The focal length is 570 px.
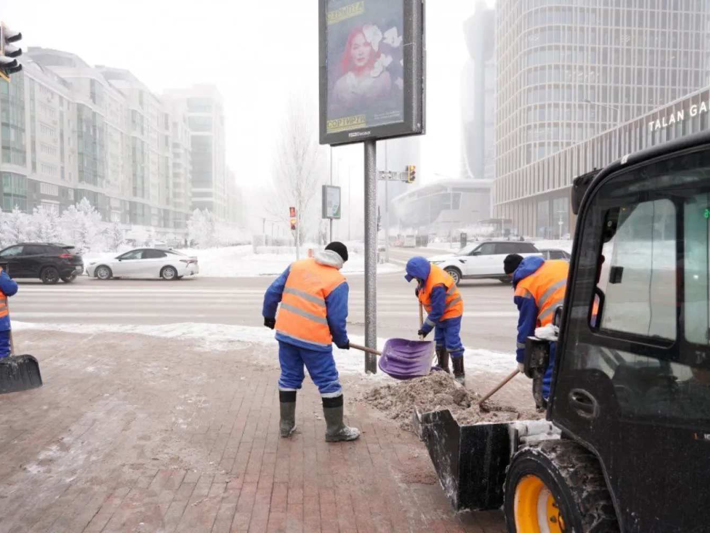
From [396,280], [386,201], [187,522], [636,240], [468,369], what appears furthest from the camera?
[386,201]

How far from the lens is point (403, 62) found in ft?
20.2

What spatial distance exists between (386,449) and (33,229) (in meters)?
41.4

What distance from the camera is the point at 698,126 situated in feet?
161

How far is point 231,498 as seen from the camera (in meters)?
3.58

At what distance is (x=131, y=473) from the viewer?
395cm

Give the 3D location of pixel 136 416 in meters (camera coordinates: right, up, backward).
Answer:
(-2.01, -1.38, -5.20)

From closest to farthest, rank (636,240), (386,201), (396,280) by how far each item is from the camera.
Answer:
1. (636,240)
2. (396,280)
3. (386,201)

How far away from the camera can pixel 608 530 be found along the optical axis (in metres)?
2.10

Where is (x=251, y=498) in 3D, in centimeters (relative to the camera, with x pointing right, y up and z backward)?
(-66, -146, -359)

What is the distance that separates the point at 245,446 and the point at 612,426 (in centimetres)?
308

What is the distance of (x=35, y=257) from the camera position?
20539mm

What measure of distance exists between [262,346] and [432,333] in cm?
338

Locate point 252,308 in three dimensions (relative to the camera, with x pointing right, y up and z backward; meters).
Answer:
(-2.56, -1.05, -14.22)

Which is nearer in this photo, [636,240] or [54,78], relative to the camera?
[636,240]

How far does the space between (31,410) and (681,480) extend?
17.8 feet

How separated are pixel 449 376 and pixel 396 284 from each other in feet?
52.5

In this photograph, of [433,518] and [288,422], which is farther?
[288,422]

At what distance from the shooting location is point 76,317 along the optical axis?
12217mm

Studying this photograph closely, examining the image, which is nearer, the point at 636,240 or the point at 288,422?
the point at 636,240

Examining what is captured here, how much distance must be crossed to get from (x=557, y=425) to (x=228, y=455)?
265 cm

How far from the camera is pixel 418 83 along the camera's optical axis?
6.19 m

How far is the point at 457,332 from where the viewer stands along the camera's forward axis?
21.7 feet
